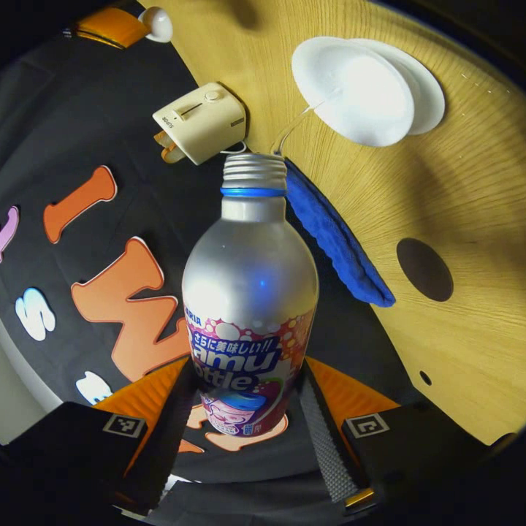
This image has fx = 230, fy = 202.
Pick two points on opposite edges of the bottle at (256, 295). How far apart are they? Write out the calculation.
True size ≈ 5.5 cm
Opposite edges: (182, 278), (314, 309)
Size in the image = sqrt((314 - 182)^2 + (309 - 278)^2) = 136 px
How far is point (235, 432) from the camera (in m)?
0.11
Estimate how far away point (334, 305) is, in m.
0.53
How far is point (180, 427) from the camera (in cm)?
8.6
